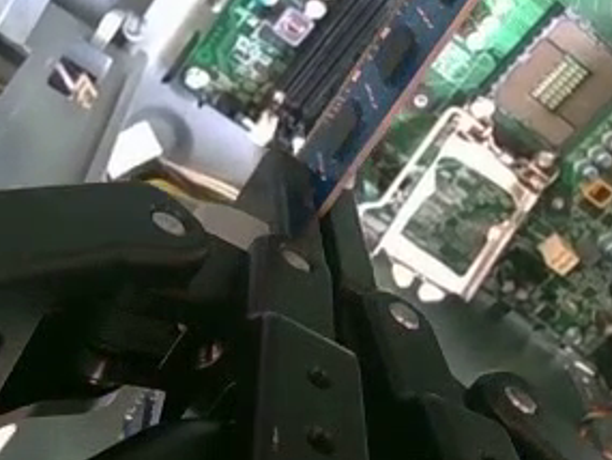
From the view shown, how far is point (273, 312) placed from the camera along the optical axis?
106mm

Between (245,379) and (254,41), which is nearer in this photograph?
(245,379)

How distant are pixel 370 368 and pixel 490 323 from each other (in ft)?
0.896

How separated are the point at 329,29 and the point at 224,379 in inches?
8.72

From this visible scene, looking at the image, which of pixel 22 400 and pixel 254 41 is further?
pixel 254 41

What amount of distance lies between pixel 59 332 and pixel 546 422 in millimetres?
64

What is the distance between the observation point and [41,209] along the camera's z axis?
0.321 feet

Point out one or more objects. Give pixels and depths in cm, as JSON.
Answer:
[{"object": "thin bluish-green ram stick", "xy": [400, 54], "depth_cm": 14.8}]

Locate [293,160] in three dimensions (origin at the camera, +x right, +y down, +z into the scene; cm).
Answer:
(-0.2, -1.3, 15.7)

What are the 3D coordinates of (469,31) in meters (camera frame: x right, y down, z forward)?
(0.059, -0.072, 0.312)

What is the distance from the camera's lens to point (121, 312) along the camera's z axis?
0.349ft

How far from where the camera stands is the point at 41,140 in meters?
0.236

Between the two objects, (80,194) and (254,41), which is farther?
(254,41)

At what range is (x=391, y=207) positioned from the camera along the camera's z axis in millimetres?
333

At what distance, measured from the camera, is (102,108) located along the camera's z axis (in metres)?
0.272

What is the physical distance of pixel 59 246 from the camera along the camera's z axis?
3.70 inches

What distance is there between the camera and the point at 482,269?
0.345 meters
